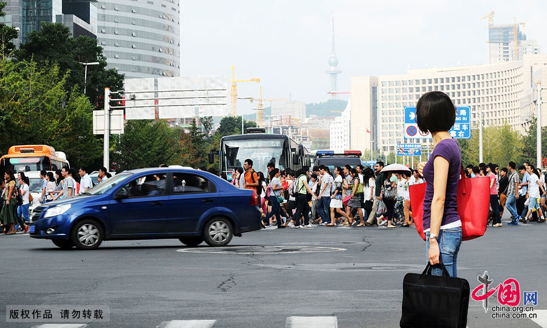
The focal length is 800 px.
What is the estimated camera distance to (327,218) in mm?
25797

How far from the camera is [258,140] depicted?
108ft

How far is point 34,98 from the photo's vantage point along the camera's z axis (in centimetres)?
5112

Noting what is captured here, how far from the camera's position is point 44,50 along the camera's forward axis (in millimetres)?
63781

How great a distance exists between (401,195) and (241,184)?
4.93 meters

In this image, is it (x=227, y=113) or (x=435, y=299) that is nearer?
(x=435, y=299)

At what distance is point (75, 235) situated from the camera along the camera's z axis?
49.1 feet

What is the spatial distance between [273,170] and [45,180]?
708 centimetres

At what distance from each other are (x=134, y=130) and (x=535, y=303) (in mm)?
67081

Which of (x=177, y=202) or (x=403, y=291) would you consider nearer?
(x=403, y=291)

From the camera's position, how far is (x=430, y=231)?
508 cm

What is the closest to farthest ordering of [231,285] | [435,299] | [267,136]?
1. [435,299]
2. [231,285]
3. [267,136]

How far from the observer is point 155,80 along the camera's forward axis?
39.4m

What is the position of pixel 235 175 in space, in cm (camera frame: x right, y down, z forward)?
(-127, 37, 2684)

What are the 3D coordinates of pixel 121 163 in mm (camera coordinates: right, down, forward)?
(-14129, -85, 75000)

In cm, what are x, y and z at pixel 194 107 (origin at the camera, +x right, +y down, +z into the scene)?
(-397, -281, 4028)

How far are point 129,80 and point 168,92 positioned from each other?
7.05 feet

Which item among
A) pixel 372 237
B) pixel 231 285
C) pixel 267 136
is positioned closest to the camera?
pixel 231 285

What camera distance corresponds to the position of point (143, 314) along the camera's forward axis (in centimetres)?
758

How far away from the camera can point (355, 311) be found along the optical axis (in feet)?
25.1

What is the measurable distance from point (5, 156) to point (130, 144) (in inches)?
1468

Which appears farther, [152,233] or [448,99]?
[152,233]

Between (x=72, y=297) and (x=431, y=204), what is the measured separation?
4.93m
